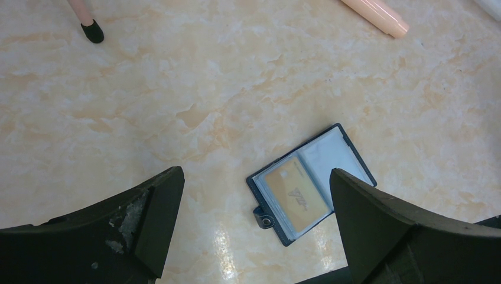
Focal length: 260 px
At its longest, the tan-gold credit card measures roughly 3 inches.
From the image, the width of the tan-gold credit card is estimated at 2 inches.
